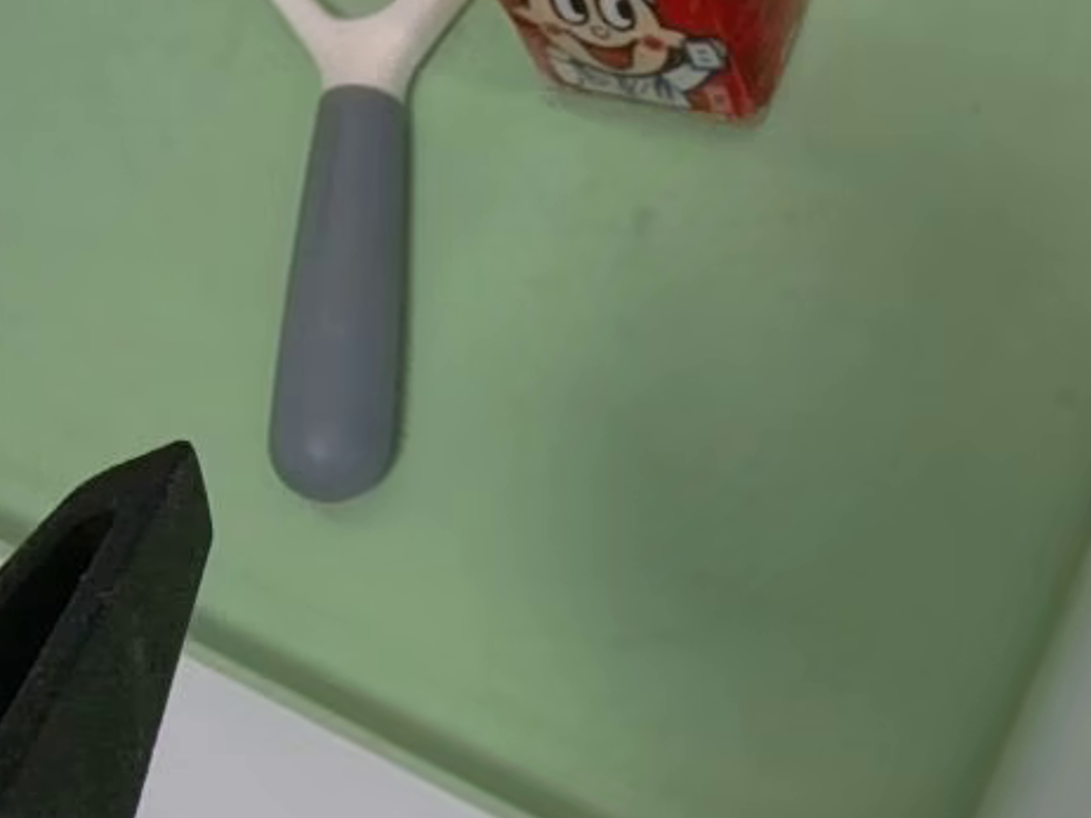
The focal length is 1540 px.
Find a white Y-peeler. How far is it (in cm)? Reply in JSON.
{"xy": [331, 437], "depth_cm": 29.2}
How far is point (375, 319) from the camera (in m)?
0.299
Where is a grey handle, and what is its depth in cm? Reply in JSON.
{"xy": [352, 220], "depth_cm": 30.3}
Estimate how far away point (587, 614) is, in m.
0.289
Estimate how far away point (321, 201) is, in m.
0.306
